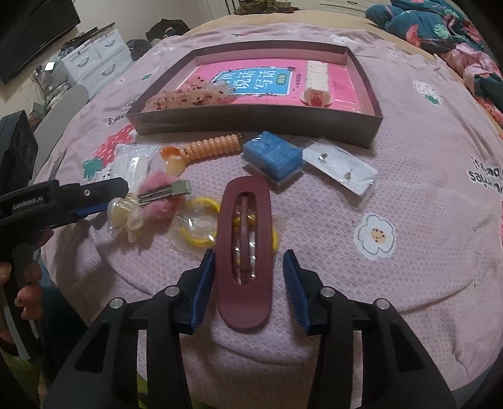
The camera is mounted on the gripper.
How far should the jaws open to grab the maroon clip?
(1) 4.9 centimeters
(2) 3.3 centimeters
(2)
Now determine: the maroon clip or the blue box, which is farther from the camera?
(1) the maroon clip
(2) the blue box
(2)
